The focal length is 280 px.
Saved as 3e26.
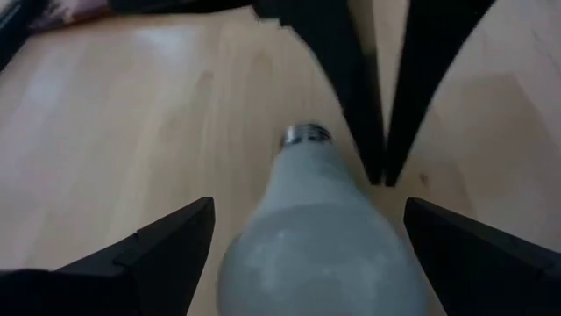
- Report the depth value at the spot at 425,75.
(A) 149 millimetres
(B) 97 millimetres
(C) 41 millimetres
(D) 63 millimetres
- (B) 97 millimetres
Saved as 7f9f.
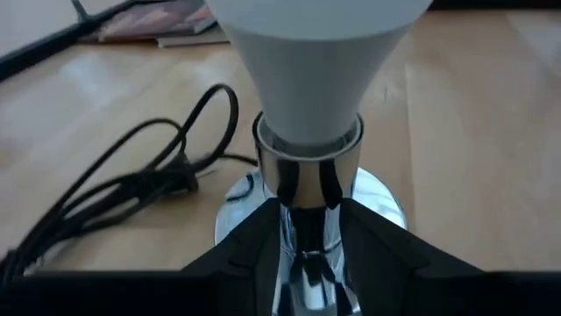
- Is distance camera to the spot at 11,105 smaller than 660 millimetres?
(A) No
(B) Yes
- (B) Yes
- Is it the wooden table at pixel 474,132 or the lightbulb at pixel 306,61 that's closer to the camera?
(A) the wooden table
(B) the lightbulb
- (B) the lightbulb
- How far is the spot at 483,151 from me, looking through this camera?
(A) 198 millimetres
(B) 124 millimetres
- (A) 198 millimetres
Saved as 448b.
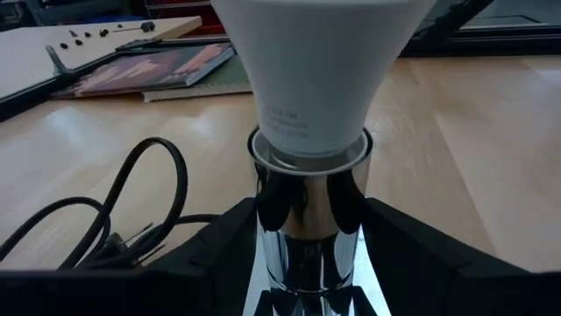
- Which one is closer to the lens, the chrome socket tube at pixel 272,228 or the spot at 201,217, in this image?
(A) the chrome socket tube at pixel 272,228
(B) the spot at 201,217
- (A) the chrome socket tube at pixel 272,228
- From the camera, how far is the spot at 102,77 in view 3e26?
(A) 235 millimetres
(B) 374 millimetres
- (A) 235 millimetres
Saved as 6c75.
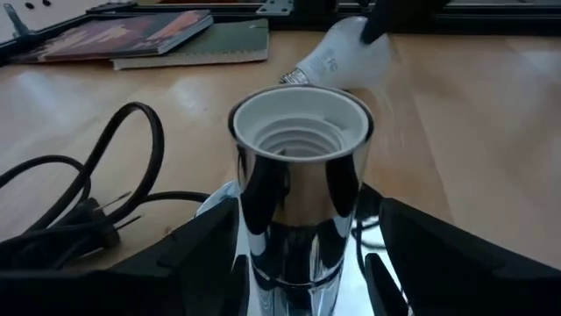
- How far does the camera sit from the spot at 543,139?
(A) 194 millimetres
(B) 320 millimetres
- (A) 194 millimetres
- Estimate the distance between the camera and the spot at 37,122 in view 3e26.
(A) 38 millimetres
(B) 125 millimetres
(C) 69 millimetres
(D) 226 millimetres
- (D) 226 millimetres
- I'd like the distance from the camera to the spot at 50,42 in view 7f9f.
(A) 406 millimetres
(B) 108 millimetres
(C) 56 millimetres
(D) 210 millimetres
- (A) 406 millimetres
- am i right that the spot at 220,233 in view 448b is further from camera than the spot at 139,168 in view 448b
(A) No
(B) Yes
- (A) No
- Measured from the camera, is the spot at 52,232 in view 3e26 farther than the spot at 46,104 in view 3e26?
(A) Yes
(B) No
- (B) No
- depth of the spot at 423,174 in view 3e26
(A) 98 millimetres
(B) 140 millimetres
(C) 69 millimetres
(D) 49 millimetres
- (B) 140 millimetres
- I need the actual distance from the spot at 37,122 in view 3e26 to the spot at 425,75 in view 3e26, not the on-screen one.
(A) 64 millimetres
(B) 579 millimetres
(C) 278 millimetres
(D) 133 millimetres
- (C) 278 millimetres
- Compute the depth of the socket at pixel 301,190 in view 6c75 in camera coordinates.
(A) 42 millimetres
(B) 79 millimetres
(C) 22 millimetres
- (B) 79 millimetres
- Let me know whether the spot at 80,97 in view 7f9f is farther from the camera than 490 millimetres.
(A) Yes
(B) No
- (B) No
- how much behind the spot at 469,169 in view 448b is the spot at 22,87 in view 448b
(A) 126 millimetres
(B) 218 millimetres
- (B) 218 millimetres
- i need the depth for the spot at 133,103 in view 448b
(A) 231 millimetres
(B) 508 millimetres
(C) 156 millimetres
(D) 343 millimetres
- (D) 343 millimetres
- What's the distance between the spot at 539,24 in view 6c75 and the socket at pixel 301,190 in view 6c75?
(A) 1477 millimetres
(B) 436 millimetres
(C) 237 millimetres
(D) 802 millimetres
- (B) 436 millimetres
